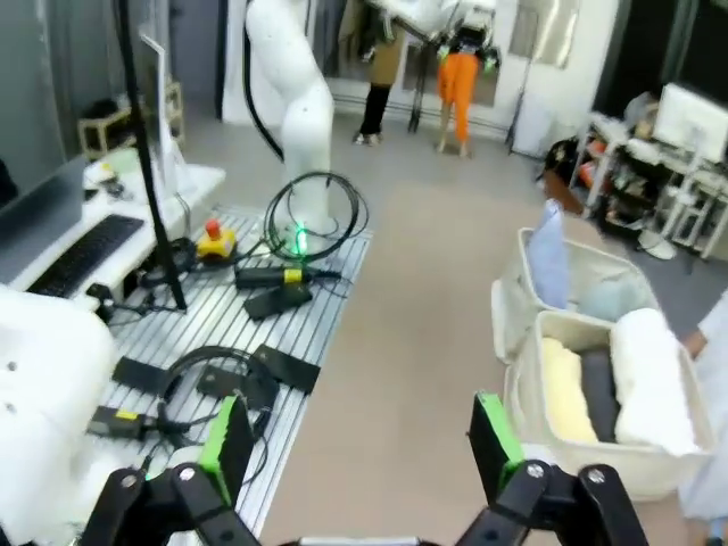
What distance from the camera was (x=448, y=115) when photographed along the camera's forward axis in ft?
11.79

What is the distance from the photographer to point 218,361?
759 mm

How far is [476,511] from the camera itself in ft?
1.47

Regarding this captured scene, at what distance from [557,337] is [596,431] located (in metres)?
0.16

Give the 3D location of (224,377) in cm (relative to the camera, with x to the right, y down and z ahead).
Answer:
(-26.2, 17.8, 73.1)

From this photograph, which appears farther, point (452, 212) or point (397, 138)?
point (397, 138)

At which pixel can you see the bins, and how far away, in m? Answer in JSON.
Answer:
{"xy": [592, 454], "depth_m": 0.380}

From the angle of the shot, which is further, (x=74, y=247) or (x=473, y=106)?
(x=473, y=106)

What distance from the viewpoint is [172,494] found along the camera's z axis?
0.290 feet

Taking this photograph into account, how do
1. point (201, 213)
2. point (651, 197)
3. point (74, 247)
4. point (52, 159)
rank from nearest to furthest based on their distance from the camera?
1. point (74, 247)
2. point (201, 213)
3. point (52, 159)
4. point (651, 197)

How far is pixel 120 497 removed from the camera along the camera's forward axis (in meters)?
0.08

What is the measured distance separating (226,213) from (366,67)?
3.07 metres

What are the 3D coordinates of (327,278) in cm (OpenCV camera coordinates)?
(-9.0, -1.0, 98.7)

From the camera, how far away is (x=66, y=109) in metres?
2.10

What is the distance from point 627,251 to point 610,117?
154.5 cm

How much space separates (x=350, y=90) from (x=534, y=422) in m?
4.05

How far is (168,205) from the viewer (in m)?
1.04

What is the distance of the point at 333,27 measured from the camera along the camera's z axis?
338.4 cm
